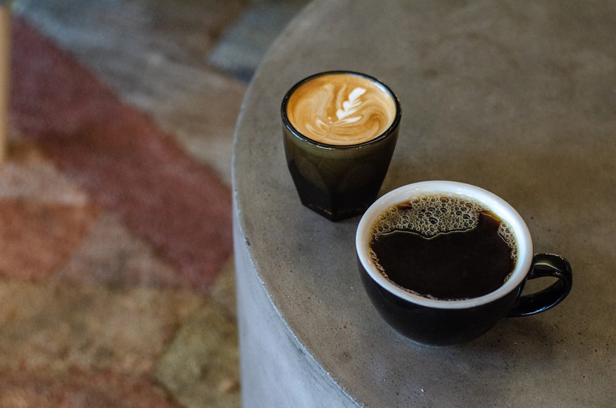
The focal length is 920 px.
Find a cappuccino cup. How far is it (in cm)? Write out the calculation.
Pixel: (451, 262)
Opposite edges: (355, 241), (570, 288)
Size in the image = sqrt((570 - 355)**2 + (288 - 241)**2) = 220 px
True size ~ 12.8 cm
Depth = focal length * true size / size in the image = 920 * 12.8 / 220 = 53.5 cm
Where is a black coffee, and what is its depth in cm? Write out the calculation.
Pixel: (443, 247)
Opposite edges: (372, 237), (515, 257)
Size in the image = sqrt((515 - 372)**2 + (257 - 237)**2) = 144 px
True size ~ 8.5 cm
Depth = focal length * true size / size in the image = 920 * 8.5 / 144 = 54.3 cm
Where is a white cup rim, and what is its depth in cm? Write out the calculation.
Pixel: (457, 191)
Opposite edges: (356, 232), (531, 248)
Size in the image = sqrt((531 - 356)**2 + (248 - 232)**2) = 176 px
True size ~ 10.3 cm
Depth = focal length * true size / size in the image = 920 * 10.3 / 176 = 53.8 cm
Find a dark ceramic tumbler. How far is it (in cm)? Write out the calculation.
Pixel: (339, 163)
Opposite edges: (326, 217), (357, 74)
Size in the image = sqrt((357 - 326)**2 + (217 - 74)**2) = 146 px
True size ~ 9.4 cm
Depth = focal length * true size / size in the image = 920 * 9.4 / 146 = 59.2 cm
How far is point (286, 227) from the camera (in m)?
0.633
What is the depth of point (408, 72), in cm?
76.8
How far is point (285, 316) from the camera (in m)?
0.580
